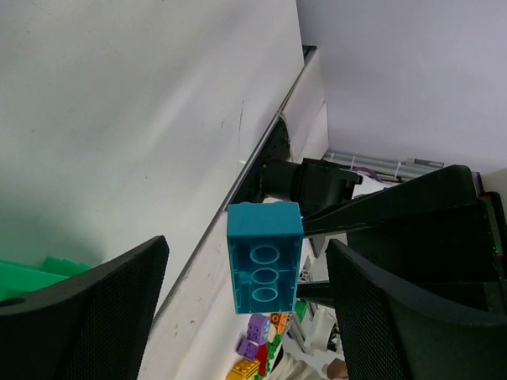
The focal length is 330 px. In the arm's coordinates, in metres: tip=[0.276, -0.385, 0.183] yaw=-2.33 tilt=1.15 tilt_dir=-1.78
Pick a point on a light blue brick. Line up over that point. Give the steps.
Light blue brick: pixel (262, 256)
Spot straight below the gripper: (28, 183)
Gap right in the image ≈ 0.002 m
Gap up in the image ≈ -0.006 m
Image right, in the arm's axes = (cos(yaw), sin(yaw)) = (cos(-2.33), sin(-2.33)) = (-0.688, -0.725)
Image up, in the arm's axes = (-sin(yaw), cos(yaw)) = (0.725, -0.688)
Move = gap right × image right + gap up × image up = 0.002 × (-0.688, -0.725) + (-0.006) × (0.725, -0.688) = (-0.006, 0.003) m
New position = tip + move = (0.276, -0.385) + (-0.006, 0.003) = (0.270, -0.382) m
Distance to move = √((-0.006)² + 0.003²) = 0.007 m
Lined up already (within 0.02 m)? 0.007 < 0.02, so yes
